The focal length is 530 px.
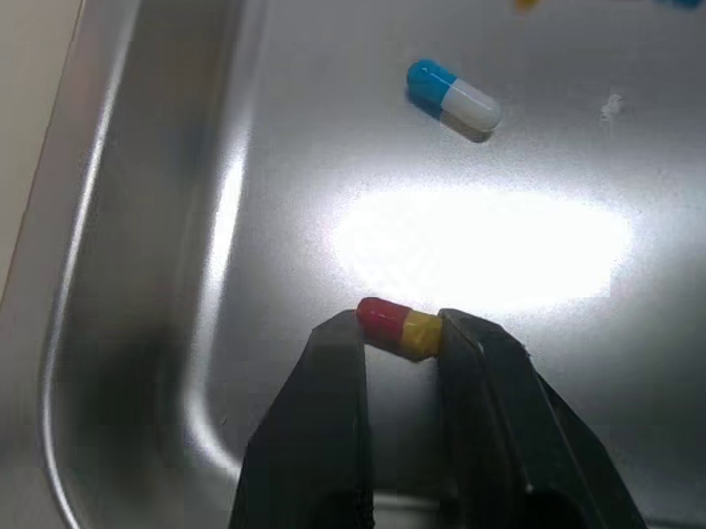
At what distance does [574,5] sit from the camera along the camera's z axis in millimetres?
121

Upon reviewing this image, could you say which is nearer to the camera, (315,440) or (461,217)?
(315,440)

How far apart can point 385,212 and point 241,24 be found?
0.06 m

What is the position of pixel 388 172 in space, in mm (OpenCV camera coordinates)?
(8, -19, 111)

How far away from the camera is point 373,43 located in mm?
119

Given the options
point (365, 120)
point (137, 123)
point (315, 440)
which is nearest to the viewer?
point (315, 440)

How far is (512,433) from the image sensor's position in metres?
0.06

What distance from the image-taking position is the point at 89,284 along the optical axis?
84 mm

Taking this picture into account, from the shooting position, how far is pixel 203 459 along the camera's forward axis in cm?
9.4

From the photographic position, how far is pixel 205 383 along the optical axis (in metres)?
0.10

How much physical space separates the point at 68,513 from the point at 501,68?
0.381ft

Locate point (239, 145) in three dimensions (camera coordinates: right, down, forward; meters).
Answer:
(-0.024, -0.025, 0.113)

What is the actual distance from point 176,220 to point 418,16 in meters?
0.07

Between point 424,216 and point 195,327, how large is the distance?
0.05 metres

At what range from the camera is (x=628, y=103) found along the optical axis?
0.371 feet

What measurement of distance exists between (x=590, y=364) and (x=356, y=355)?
51mm

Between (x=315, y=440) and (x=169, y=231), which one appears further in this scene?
(x=169, y=231)

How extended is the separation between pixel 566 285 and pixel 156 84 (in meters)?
0.09

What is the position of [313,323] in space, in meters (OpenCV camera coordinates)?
(-0.008, 0.011, 0.102)

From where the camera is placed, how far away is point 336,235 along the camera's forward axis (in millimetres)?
107

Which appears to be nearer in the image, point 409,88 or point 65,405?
point 65,405

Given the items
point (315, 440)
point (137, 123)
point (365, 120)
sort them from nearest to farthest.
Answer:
point (315, 440), point (137, 123), point (365, 120)

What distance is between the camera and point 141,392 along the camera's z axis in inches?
3.57
